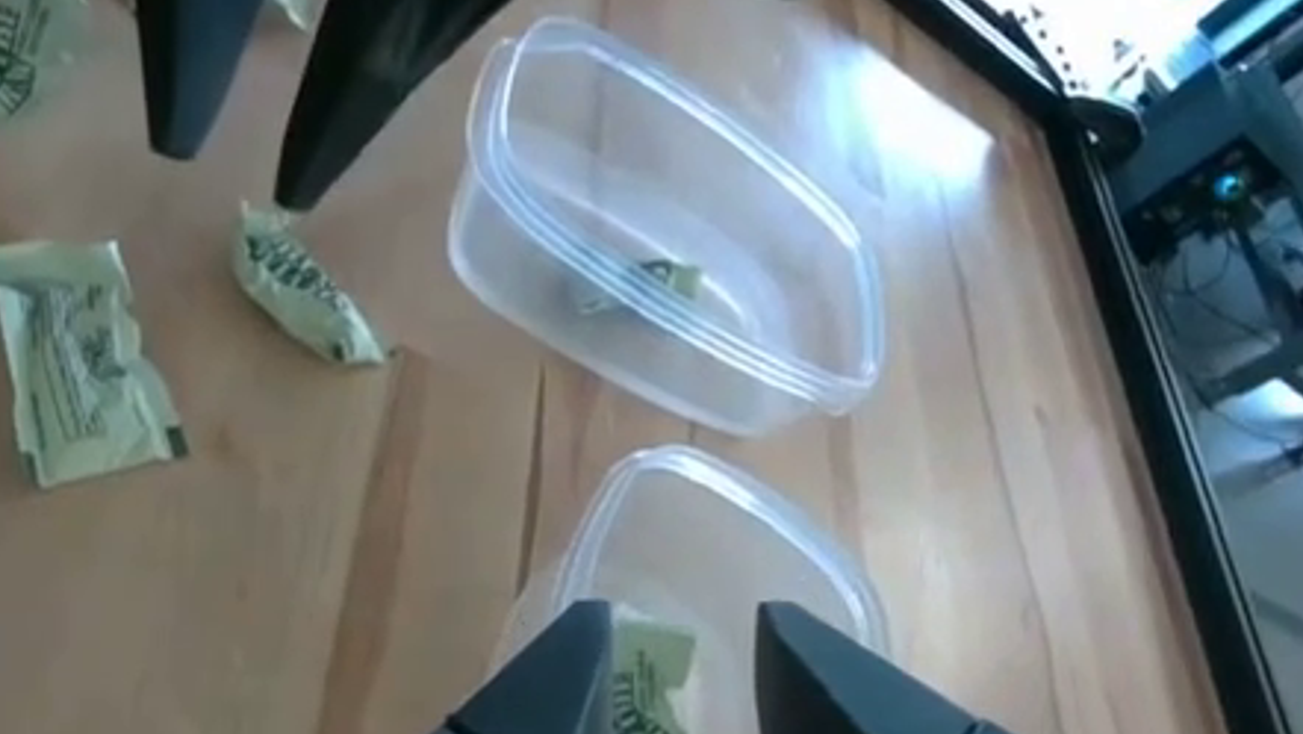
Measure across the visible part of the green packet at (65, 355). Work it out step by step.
Real span ≈ 2.7 cm
Edge pixels: (14, 374), (139, 330)
Apparent span = √((139 − 14)² + (374 − 330)²) = 133 px
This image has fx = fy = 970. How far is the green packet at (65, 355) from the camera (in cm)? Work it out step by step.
Distance = focal length × real span / apparent span = 970 × 2.7 / 133 = 19.7 cm
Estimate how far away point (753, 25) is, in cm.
46.9
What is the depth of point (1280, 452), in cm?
320.2
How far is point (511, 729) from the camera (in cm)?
7.4
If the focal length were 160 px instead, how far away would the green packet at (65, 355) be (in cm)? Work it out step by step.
Distance = focal length × real span / apparent span = 160 × 2.7 / 133 = 3.2 cm
